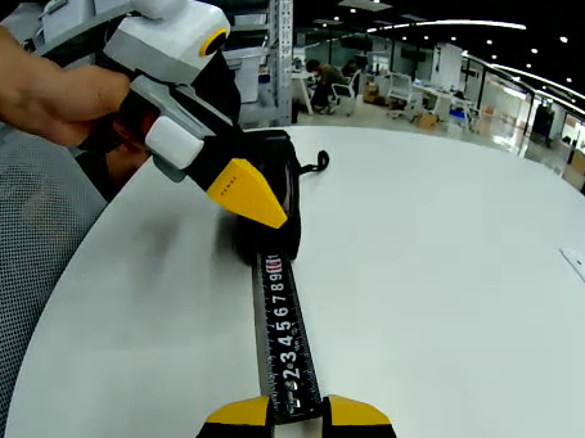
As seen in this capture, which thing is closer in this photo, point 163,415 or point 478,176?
point 163,415

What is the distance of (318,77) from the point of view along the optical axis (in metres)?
3.409

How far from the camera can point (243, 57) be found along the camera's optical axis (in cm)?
92.0

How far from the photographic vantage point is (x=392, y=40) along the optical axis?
434.5 centimetres

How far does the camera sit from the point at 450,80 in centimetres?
430.6

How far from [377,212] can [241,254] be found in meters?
0.140

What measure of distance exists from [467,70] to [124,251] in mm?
6091

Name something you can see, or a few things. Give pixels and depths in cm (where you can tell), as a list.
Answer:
- case (288, 229)
- blade (284, 335): 13.0 cm

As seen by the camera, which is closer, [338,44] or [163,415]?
[163,415]

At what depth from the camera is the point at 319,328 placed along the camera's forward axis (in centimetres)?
15.0

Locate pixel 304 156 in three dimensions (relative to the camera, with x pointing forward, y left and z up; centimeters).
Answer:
(39.0, -1.6, 9.2)

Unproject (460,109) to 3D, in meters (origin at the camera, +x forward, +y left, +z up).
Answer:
(3.743, -2.794, 1.990)

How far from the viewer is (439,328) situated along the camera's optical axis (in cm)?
14.8

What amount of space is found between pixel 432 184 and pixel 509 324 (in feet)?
0.746

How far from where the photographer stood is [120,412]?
0.095 meters

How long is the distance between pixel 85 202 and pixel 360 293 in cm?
33.2

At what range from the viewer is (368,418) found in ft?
0.238

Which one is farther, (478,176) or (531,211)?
(478,176)
